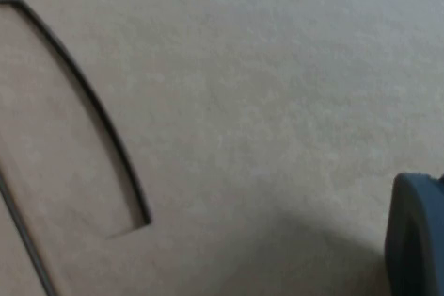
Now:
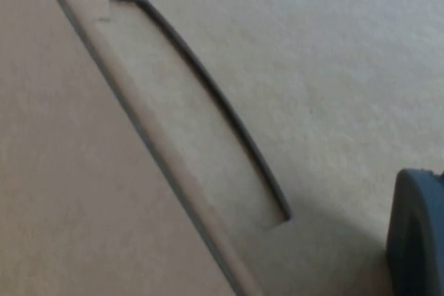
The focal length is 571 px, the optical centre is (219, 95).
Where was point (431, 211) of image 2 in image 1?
on the gripper
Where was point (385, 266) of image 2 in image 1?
on the gripper
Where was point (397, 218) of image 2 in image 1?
on the gripper
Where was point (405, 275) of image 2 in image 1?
on the gripper
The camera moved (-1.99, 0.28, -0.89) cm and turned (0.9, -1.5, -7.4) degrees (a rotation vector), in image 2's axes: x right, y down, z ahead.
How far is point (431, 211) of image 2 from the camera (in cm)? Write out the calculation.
In image 1: it moves with the camera, so can't triangulate
Estimated depth ≈ 9.7 cm
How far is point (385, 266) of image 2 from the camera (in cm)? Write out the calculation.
In image 1: it moves with the camera, so can't triangulate
Estimated depth ≈ 11.8 cm
